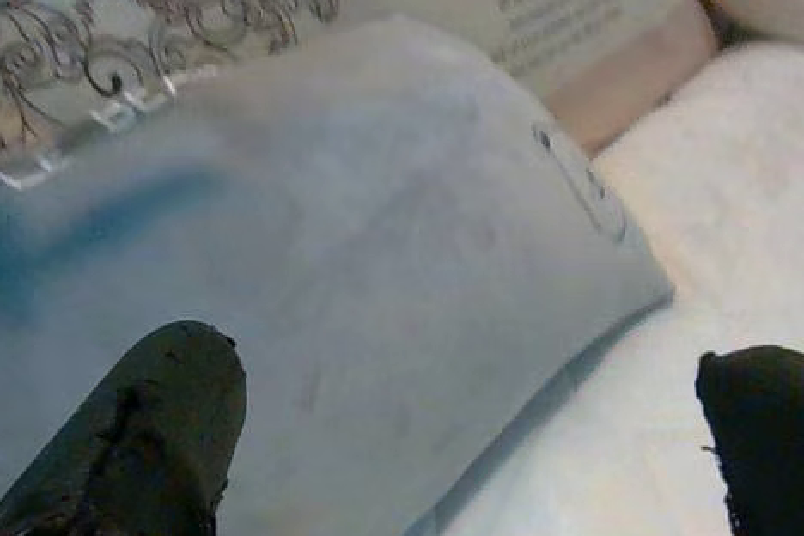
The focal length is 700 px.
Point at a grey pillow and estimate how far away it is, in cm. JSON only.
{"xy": [356, 201], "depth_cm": 32.3}
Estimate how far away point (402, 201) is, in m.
0.338
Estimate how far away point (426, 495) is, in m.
0.345
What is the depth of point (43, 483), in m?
0.065
